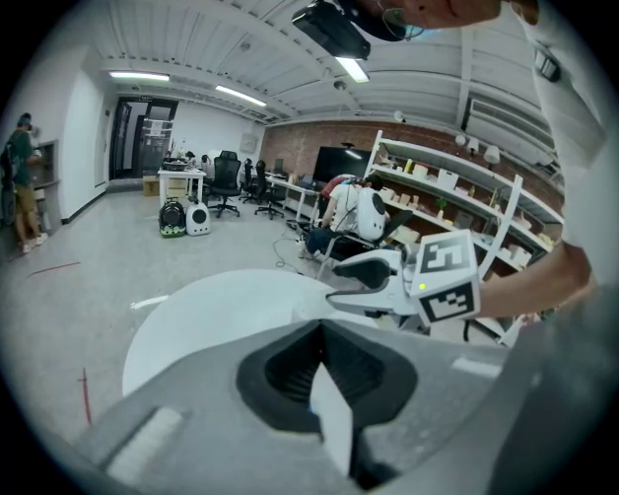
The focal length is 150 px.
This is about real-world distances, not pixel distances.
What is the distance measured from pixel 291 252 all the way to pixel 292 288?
153.6cm

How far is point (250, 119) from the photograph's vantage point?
3.814m

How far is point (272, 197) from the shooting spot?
2944 millimetres

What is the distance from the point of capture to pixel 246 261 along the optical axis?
1497mm

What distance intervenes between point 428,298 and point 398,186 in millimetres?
2625

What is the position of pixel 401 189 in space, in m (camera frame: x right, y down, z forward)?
(1.488, -0.937, 2.090)

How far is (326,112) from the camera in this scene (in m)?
2.775

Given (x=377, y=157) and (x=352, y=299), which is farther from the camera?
(x=377, y=157)

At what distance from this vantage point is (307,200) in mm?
3571

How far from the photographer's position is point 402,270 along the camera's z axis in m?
0.164

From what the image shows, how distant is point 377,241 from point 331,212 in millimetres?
473

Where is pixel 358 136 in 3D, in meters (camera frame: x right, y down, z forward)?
(0.956, -2.203, 2.464)

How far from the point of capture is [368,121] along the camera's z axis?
227.6 cm

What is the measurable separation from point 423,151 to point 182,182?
15.366 ft

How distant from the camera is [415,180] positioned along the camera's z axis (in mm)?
1562

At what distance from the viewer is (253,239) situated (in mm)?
1985

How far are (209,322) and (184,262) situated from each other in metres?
1.345

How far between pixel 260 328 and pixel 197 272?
1.224m

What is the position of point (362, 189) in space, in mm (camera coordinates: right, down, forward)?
(374, -411, 985)

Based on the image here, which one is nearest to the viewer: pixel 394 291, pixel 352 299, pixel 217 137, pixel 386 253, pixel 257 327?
pixel 394 291

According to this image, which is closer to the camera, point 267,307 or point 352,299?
point 352,299

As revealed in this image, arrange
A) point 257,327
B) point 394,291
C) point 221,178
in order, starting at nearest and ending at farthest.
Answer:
1. point 394,291
2. point 257,327
3. point 221,178

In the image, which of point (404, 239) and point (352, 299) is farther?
point (404, 239)
